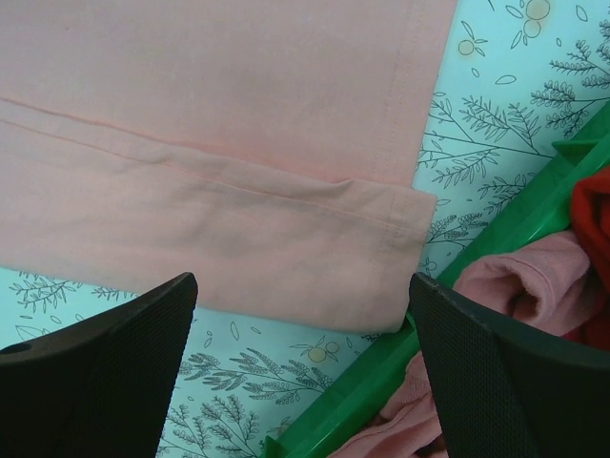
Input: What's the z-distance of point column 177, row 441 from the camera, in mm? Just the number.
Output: 256
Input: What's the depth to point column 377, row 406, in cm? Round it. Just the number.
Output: 18
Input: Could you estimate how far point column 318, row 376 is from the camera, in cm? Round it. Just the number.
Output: 25
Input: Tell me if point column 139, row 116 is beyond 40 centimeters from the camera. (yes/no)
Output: no
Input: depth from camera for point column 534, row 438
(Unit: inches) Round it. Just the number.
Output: 3
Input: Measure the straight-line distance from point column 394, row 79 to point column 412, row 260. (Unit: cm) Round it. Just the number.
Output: 10
